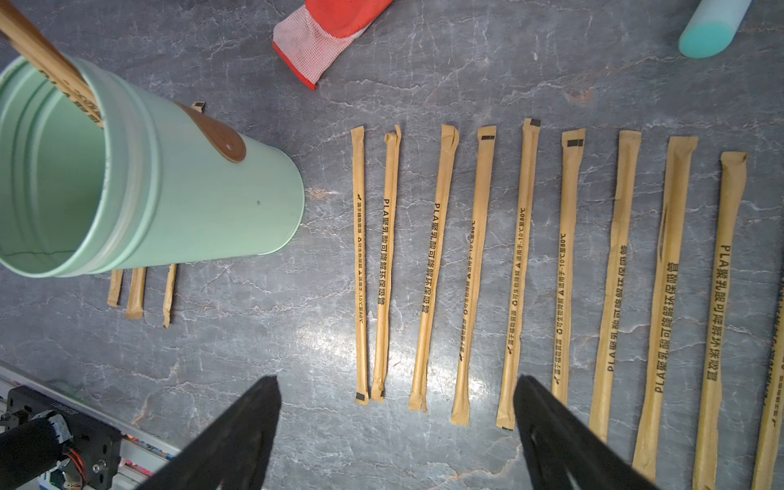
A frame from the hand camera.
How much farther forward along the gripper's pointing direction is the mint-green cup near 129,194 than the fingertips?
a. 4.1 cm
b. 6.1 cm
b
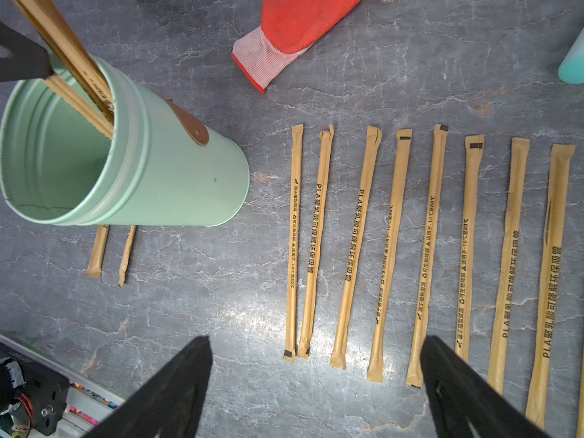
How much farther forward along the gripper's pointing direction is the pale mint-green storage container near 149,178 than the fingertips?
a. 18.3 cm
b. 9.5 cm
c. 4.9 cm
b
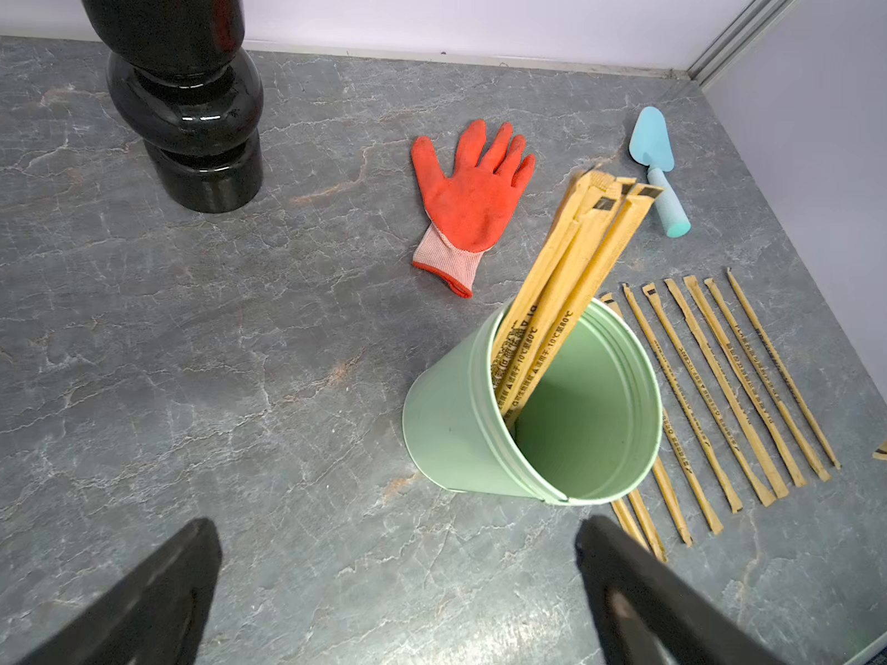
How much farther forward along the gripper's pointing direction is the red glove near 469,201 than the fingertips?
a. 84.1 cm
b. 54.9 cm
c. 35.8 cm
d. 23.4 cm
c
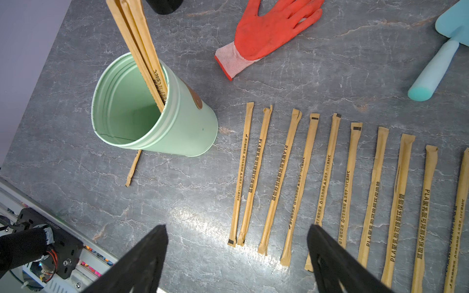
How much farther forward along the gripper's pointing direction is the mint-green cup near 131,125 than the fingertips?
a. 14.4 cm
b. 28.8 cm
a
